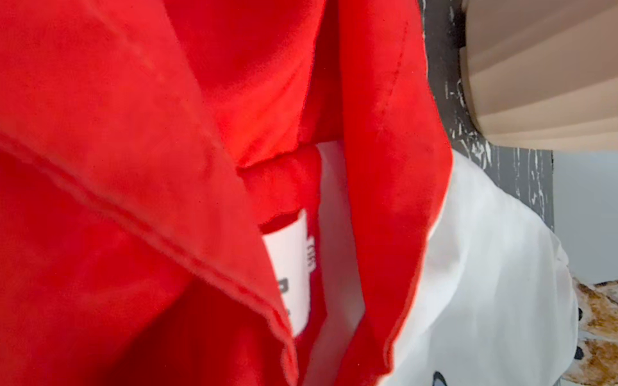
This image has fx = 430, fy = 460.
- For this image, determine the depth of pixel (450, 33).
- 26.3 centimetres
- Can you tell how far pixel (86, 68) is from the camera?
- 5.8 centimetres
- Q: distance between pixel (404, 122) and pixel (287, 79)?
- 4.7 centimetres
